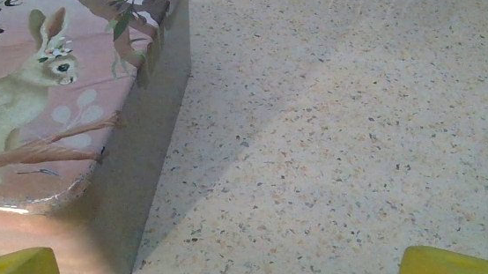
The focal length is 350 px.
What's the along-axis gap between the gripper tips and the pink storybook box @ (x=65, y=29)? 0.082m
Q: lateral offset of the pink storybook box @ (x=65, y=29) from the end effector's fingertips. 0.068m to the left
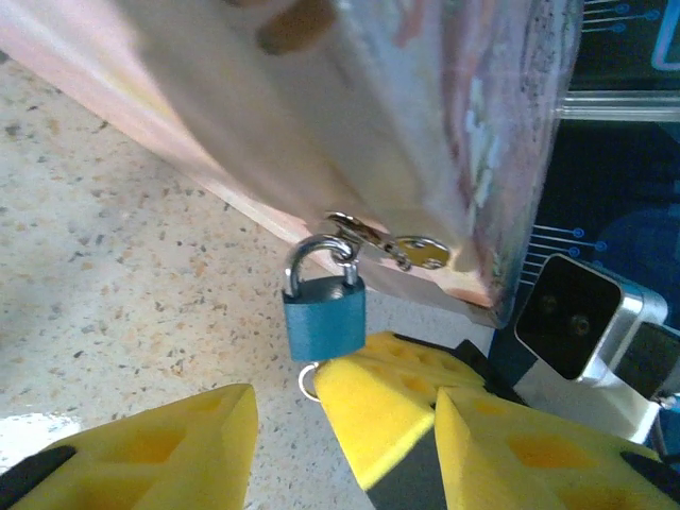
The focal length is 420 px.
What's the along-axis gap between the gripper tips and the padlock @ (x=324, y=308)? 0.030m
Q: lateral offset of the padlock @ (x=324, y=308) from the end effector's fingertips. 0.006m to the left
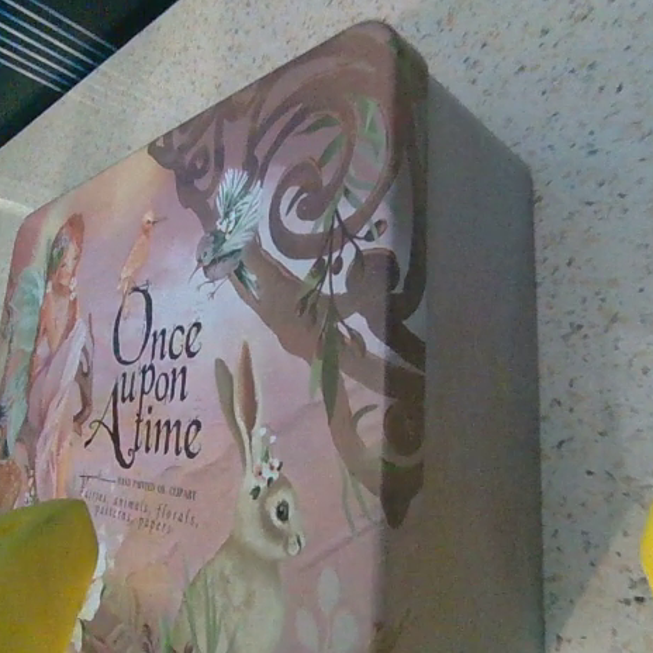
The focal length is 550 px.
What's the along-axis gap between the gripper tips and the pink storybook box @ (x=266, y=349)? 0.052m
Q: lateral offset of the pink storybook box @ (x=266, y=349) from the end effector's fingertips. 0.024m to the left
